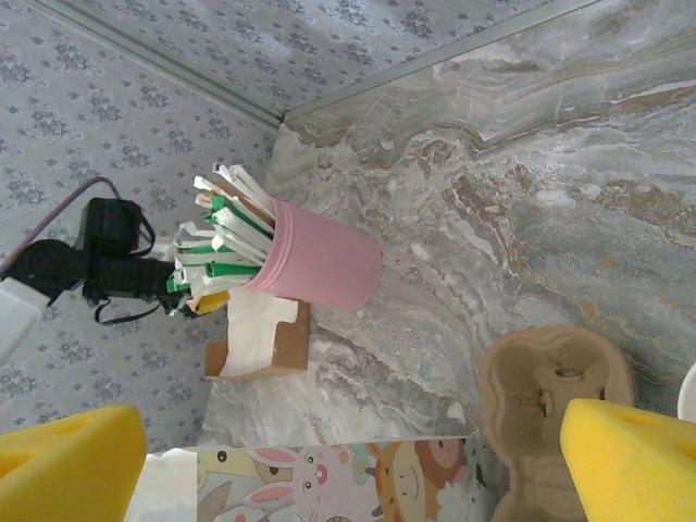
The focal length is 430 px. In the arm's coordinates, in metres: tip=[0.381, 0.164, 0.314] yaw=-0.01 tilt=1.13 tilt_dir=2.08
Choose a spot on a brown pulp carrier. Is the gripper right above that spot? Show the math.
Brown pulp carrier: at (554, 404)
Spot straight below the gripper: (687, 447)
Gap right in the image ≈ -0.074 m
Gap up in the image ≈ 0.035 m
Image right, in the arm's axes = (cos(yaw), sin(yaw)) = (cos(-0.01), sin(-0.01)) = (1.000, -0.010)
Image up, in the arm's axes = (-sin(yaw), cos(yaw)) = (0.010, 1.000)
Move = gap right × image right + gap up × image up = -0.074 × (1.000, -0.010) + 0.035 × (0.010, 1.000) = (-0.074, 0.036) m
Goal = tip + move = (0.381, 0.164) + (-0.074, 0.036) = (0.307, 0.200) m
Distance to move = √((-0.074)² + 0.036²) = 0.082 m
Lined up (within 0.02 m)? 0.082 ≥ 0.02, so no
